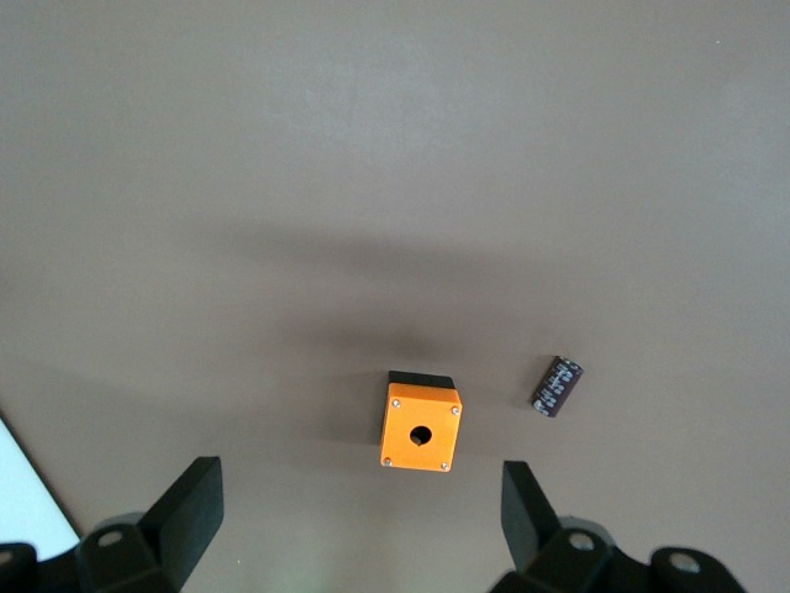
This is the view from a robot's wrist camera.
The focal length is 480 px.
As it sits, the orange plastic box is 6.2 centimetres tall.
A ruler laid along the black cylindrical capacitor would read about 6.2 centimetres.
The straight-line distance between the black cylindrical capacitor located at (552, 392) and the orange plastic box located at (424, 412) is 14.4 centimetres.
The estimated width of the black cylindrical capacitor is 3.0 centimetres.
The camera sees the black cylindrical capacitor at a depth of 50.4 centimetres.
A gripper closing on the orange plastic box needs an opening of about 7.5 centimetres.
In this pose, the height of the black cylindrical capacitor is 2.9 centimetres.
